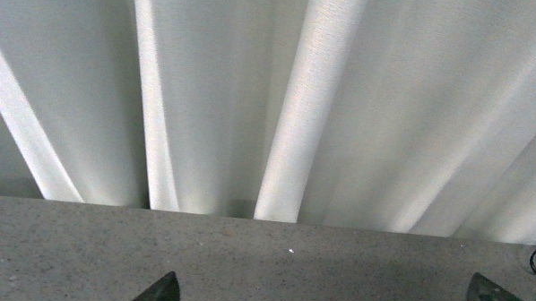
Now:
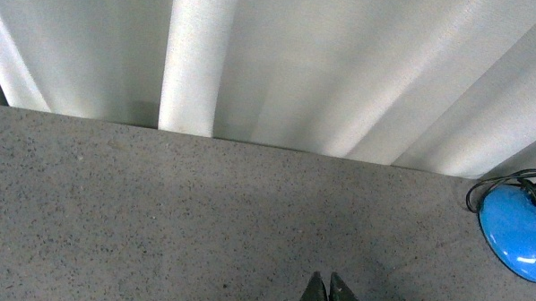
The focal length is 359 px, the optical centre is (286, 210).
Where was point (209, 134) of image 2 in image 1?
[294, 221]
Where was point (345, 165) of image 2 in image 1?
[409, 239]
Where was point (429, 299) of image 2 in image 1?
out of view
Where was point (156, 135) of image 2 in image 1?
[254, 224]
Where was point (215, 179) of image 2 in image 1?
[302, 256]
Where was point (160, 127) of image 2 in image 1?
[256, 218]
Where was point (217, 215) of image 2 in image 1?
[307, 285]
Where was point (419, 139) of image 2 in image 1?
[474, 212]
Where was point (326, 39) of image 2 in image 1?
[385, 141]
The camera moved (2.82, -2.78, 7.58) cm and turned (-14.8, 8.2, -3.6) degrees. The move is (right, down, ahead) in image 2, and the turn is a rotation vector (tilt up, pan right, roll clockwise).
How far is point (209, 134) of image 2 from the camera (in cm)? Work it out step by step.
Same point in image 1: (294, 221)
Lens distortion: small
Without the rotation = (294, 221) rotated by (14.8, -8.2, 3.6) degrees = (244, 125)
Parallax in x = 244 - 209 = 35 px
Pixels from centre = 244 - 286 = -42 px
Depth = (focal length * move right - pixels from centre * move ahead) / parallax = (359 * 2.82 - (-42) * 7.58) / 35 = (1012.38 - (-318.36)) / 35 = 1330.74 / 35 = 38.0 cm
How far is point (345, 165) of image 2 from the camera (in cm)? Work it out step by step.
Same point in image 1: (409, 239)
Lens distortion: small
Without the rotation = (409, 239) rotated by (14.8, -8.2, 3.6) degrees = (356, 152)
Parallax in y = 152 - 165 = -13 px
Pixels from centre = 152 - 210 = -58 px
Depth = (focal length * move down - pixels from centre * move ahead) / parallax = (359 * (-2.78) - (-58) * 7.58) / (-13) = (-998.02 - (-439.64)) / (-13) = -558.38 / (-13) = 43.0 cm
